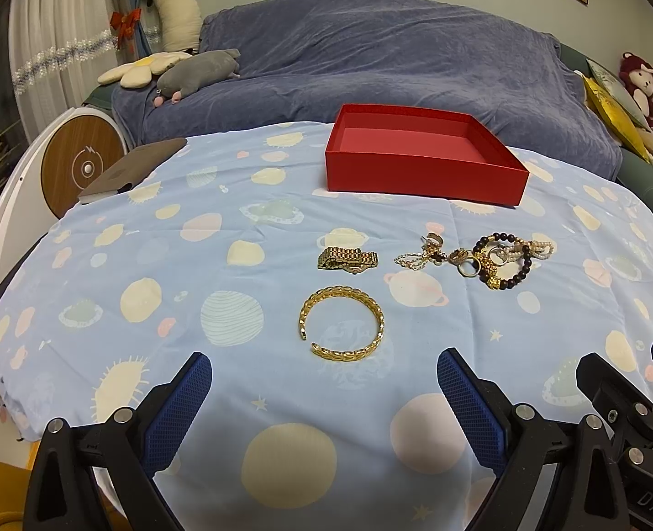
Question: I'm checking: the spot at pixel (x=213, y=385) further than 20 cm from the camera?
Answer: no

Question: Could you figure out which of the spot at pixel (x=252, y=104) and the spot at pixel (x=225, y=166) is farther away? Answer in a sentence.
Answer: That's the spot at pixel (x=252, y=104).

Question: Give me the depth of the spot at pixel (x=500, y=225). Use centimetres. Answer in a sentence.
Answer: It's about 26.5 cm away.

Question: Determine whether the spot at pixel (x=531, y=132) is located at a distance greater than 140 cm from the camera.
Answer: no

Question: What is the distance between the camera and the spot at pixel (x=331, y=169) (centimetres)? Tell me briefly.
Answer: Estimated at 29.7 cm.

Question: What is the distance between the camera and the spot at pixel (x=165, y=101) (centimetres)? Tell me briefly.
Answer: Somewhere near 94.0 cm.

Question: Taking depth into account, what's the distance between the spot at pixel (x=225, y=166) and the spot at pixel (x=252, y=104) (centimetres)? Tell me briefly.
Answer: Just about 64.0 cm.

